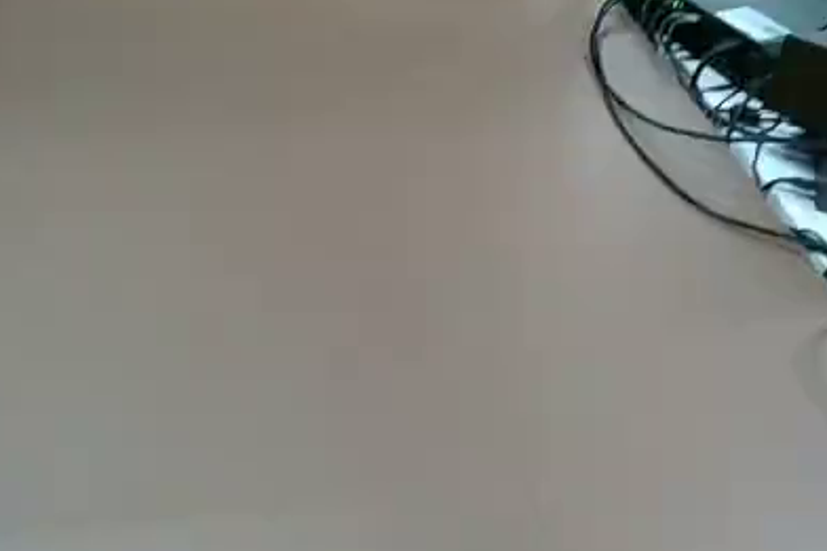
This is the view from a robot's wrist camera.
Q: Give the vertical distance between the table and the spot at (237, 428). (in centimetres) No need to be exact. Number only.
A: 0
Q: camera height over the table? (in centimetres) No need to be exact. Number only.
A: 38
